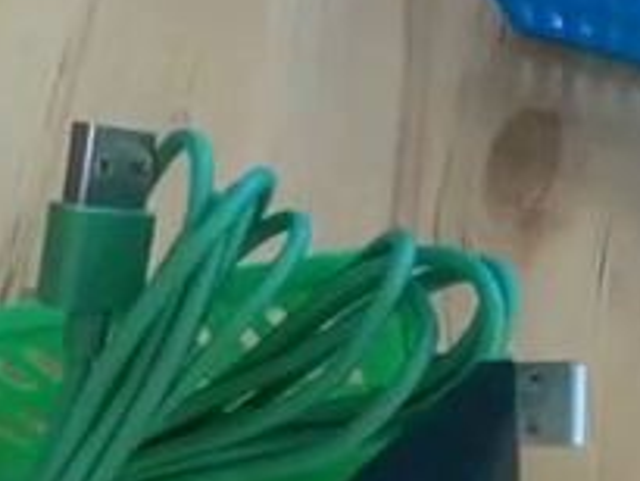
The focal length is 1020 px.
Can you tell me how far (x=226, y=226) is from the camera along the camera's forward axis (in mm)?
152

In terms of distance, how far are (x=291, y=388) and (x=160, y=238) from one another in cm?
9.3

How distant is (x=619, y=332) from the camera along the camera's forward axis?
21.6 centimetres

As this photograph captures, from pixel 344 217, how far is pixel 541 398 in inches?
4.07

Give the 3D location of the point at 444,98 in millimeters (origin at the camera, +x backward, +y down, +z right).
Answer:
(-243, -34, 31)

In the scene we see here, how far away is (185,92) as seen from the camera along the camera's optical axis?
0.259 meters

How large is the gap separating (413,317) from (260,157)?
10.9cm

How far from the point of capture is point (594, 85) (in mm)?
236

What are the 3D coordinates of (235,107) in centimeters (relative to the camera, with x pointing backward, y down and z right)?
(-25.4, -3.2, -1.9)

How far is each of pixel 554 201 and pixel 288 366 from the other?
3.69 inches

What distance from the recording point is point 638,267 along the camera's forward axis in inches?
8.64

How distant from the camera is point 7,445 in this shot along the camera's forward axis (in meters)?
0.222

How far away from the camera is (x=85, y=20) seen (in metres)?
0.272

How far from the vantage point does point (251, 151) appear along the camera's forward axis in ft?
0.820

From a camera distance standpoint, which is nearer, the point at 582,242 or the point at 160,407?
the point at 160,407

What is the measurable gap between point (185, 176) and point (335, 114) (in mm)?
38

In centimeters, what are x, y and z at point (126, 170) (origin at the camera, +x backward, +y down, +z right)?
(-15.8, -1.0, -2.7)

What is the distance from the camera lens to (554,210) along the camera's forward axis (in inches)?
8.97

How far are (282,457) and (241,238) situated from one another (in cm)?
3.6
